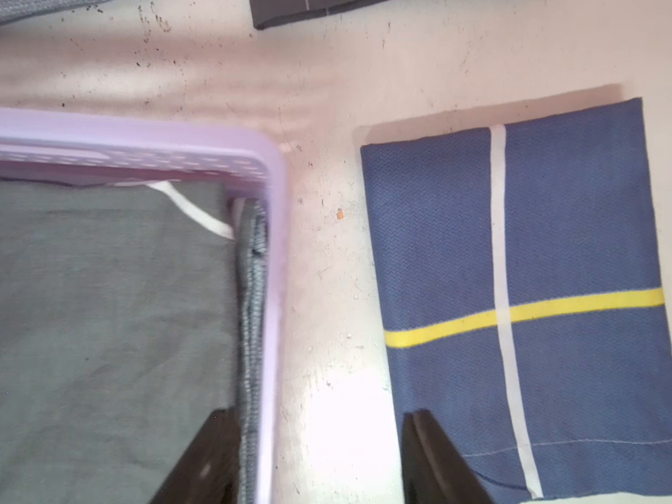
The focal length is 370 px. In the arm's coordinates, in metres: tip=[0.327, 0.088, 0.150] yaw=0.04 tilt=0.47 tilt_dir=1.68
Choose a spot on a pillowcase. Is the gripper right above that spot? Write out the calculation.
Pillowcase: pixel (69, 321)
Where the gripper would land: (343, 309)
Error right in the image ≈ -0.144 m
Error up in the image ≈ 0.002 m
Image right, in the arm's axes = (cos(yaw), sin(yaw)) = (cos(0.04), sin(0.04)) = (0.999, 0.040)
Image up, in the arm's axes = (-sin(yaw), cos(yaw)) = (-0.040, 0.999)
Move = error right × image right + error up × image up = -0.144 × (0.999, 0.040) + 0.002 × (-0.040, 0.999) = (-0.144, -0.004) m
New position = tip + move = (0.327, 0.088) + (-0.144, -0.004) = (0.183, 0.084) m
Distance to move = √((-0.144)² + (-0.004)²) = 0.144 m
Lined up (within 0.02 m)? 0.144 ≥ 0.02, so no
